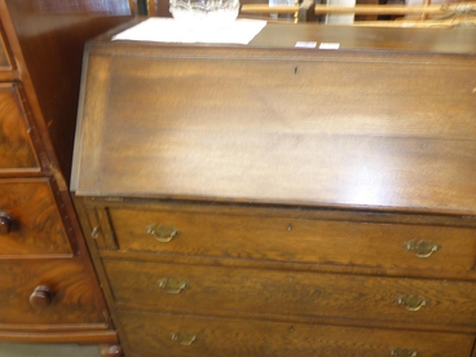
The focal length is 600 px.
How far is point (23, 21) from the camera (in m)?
1.111
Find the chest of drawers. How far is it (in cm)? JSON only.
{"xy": [304, 203], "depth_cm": 112.8}
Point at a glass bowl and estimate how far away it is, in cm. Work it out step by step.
Position in the image: (205, 9)
Endpoints: (170, 9), (238, 10)
Apparent span = sqrt((238 - 170)^2 + (10 - 9)^2) = 68 px
Physical span ≈ 15.1 cm
Depth = focal length * physical span / apparent span = 600 * 15.1 / 68 = 133.2 cm
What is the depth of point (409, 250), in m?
1.170
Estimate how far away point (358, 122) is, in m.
1.146
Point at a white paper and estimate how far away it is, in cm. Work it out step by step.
Position in the image: (192, 35)
Endpoints: (113, 38), (265, 25)
Apparent span = sqrt((265 - 113)^2 + (38 - 25)^2) = 153 px
Physical span ≈ 32.7 cm
Depth = focal length * physical span / apparent span = 600 * 32.7 / 153 = 128.2 cm
